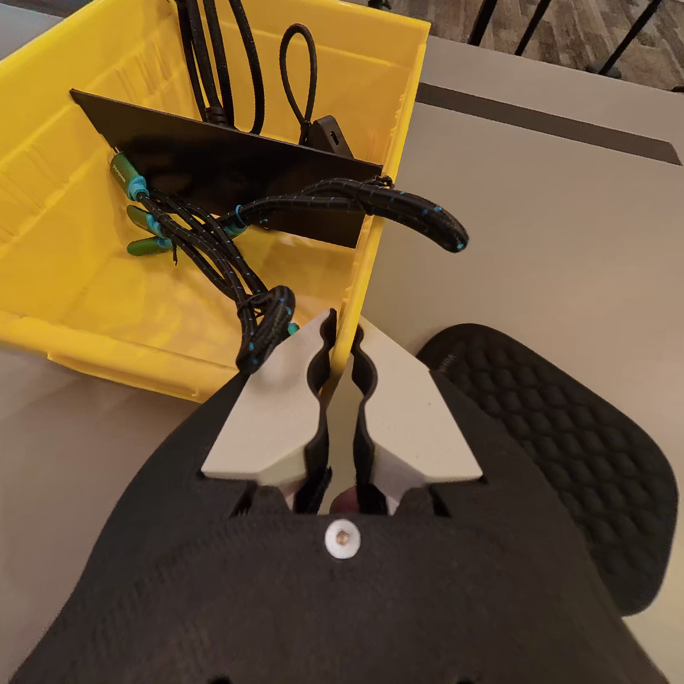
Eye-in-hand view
- The spot at (170, 377) vs the spot at (582, 244): is the first one nearer the camera?
- yep
- I need to know: is the spot at (236, 95) over 8 inches from the camera?
- yep
- Find out if the spot at (565, 279) is farther than 5 inches from the camera
- yep
- Please determine how far apart the spot at (582, 244) and the spot at (119, 327) are. I need it in inches.
- 16.5 inches
- Range to the spot at (117, 4) (inches)?
- 7.4 inches
